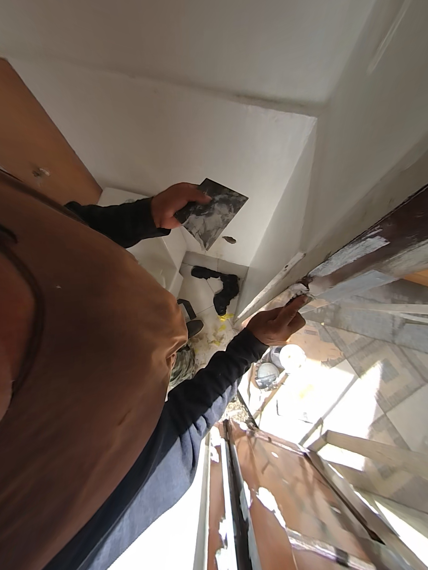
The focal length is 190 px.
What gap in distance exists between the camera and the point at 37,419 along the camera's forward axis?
0.466ft

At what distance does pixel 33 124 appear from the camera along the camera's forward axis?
718mm

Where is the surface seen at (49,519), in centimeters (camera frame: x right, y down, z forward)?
(-12.2, 17.4, 13.9)

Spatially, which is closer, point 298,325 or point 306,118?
point 298,325

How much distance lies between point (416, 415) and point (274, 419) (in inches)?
45.66

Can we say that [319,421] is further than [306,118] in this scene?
Yes

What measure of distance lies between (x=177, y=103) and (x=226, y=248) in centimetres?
72.8

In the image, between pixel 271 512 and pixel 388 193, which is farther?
pixel 271 512

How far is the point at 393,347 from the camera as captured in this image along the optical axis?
152.1 centimetres

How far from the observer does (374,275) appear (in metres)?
0.25

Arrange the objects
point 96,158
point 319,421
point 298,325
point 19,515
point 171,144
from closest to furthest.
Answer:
point 19,515 < point 298,325 < point 171,144 < point 96,158 < point 319,421

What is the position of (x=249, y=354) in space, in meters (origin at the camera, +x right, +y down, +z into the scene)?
(0.073, 0.144, 0.389)

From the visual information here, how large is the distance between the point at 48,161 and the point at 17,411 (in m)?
1.12

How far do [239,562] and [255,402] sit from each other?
3.038 ft

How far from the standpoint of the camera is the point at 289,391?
1.40 meters

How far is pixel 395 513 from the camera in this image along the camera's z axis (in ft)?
3.51

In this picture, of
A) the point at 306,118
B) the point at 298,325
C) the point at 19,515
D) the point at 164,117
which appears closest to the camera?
the point at 19,515

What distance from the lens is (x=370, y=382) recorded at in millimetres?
1441

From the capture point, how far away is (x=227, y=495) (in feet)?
2.17

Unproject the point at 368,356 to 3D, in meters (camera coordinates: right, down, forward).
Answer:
(1.220, 0.567, 1.482)

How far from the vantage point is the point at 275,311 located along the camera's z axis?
0.39 m

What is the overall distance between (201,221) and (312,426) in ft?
5.38

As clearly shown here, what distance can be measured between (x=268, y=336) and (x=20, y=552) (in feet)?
1.13
